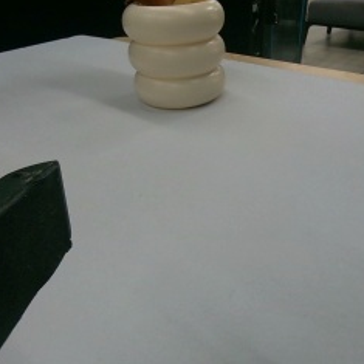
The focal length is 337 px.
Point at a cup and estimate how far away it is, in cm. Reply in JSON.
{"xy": [174, 50], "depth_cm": 32.3}
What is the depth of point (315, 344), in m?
0.143
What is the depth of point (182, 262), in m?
0.184
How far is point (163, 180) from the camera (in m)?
0.250
